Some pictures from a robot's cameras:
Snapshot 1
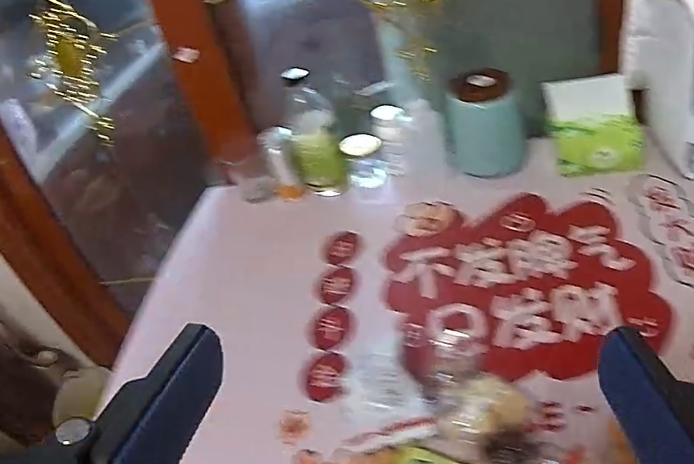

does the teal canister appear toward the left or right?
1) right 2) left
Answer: 1
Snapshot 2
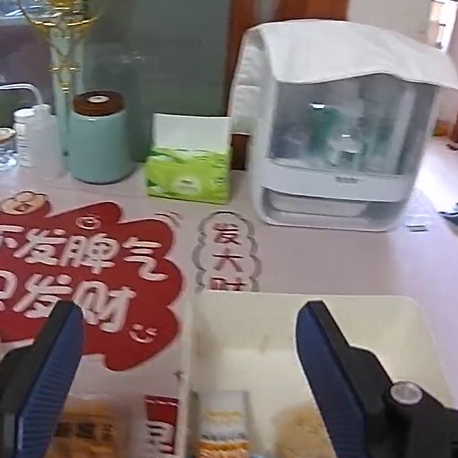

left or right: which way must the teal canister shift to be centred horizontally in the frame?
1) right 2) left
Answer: 1
